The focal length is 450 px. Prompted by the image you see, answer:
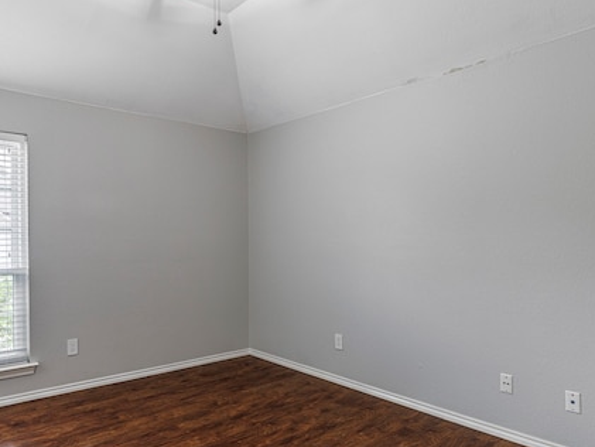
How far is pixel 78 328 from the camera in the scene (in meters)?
3.43

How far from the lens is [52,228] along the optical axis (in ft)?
10.9

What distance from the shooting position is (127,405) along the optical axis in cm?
316

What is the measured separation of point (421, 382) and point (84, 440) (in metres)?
2.29

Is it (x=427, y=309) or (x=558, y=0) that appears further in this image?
(x=427, y=309)

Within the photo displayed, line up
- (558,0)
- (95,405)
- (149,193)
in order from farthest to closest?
(149,193) > (95,405) > (558,0)

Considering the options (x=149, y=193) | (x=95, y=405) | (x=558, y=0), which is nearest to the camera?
(x=558, y=0)

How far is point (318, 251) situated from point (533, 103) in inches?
74.1

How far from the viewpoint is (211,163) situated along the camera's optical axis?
4376 millimetres

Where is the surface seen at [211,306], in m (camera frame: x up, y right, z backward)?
(-0.81, -0.85, -4.32)

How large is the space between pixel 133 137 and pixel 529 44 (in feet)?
9.56

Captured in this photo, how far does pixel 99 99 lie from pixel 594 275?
3.54 m

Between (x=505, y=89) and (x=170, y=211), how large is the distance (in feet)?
8.93

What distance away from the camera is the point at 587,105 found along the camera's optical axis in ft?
8.82

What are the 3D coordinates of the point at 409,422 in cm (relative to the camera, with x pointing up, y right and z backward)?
(-132, 72, -307)

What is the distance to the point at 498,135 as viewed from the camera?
300cm

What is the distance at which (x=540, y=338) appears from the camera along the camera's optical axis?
281cm

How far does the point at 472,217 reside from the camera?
3112 millimetres

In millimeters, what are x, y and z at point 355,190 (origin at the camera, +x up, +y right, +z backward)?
(262, 448, -3757)

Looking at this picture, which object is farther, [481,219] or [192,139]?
[192,139]

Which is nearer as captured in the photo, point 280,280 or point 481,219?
point 481,219

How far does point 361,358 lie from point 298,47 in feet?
8.06

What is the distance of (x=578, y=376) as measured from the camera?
8.77 ft
